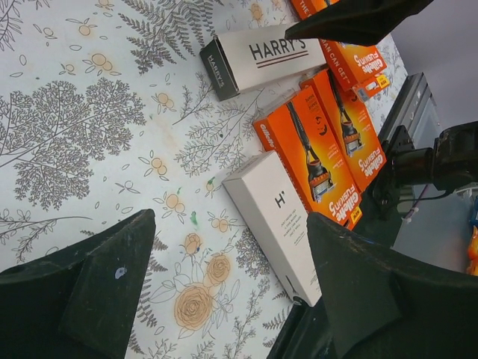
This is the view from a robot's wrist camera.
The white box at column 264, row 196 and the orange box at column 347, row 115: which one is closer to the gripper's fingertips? the white box
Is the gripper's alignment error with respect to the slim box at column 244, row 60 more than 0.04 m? no
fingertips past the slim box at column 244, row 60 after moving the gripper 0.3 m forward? yes
